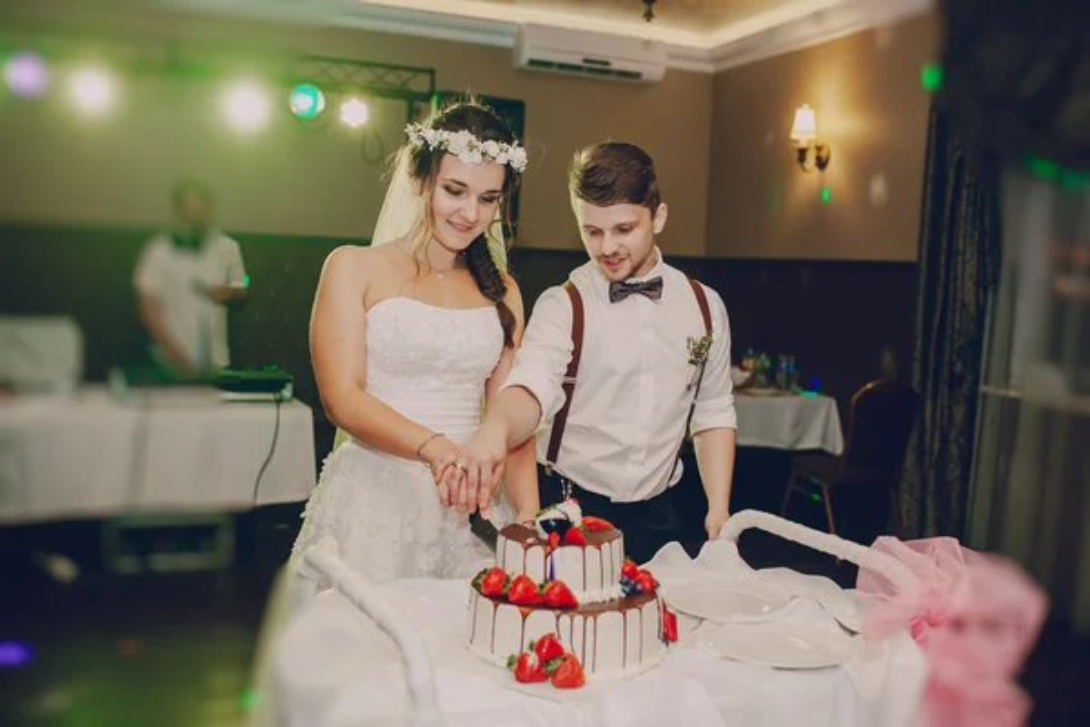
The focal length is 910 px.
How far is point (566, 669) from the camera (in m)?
1.065
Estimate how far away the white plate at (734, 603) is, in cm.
136.6
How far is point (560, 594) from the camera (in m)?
1.130
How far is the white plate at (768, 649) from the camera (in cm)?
121.2
